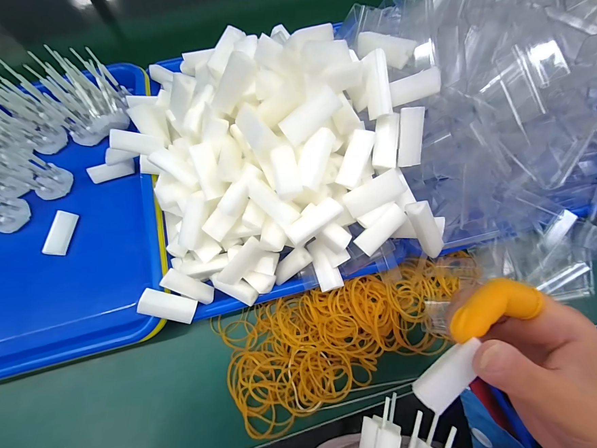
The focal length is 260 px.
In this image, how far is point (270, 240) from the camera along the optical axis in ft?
0.66

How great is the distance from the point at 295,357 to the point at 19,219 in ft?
1.10

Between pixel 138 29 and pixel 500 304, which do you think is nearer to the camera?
pixel 500 304

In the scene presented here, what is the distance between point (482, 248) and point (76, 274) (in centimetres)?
41.9

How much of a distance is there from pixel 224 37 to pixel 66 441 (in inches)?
15.71

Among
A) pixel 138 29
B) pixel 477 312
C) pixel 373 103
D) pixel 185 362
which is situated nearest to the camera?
pixel 477 312

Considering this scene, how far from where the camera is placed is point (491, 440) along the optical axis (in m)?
0.28

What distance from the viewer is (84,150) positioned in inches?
12.79

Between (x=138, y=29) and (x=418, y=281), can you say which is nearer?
(x=418, y=281)

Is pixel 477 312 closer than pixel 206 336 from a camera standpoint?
Yes

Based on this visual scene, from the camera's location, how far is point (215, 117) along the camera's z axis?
224mm

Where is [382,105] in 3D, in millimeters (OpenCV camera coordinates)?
(63, -88, 197)

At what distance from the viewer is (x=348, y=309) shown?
0.24 meters

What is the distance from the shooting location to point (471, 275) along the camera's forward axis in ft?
0.89

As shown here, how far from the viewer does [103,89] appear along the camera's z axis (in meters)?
0.31

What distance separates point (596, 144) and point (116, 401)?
1.711 ft

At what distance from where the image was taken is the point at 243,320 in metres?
0.27

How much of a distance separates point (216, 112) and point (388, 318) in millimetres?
244

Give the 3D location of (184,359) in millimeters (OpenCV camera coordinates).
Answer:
(-116, 138, 270)

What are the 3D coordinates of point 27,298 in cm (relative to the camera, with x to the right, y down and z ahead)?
(-28.2, 7.7, 27.6)

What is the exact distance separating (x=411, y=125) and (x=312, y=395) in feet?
0.82

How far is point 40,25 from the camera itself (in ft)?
3.62

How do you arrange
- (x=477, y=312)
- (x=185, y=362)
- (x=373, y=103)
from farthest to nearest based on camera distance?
1. (x=185, y=362)
2. (x=373, y=103)
3. (x=477, y=312)
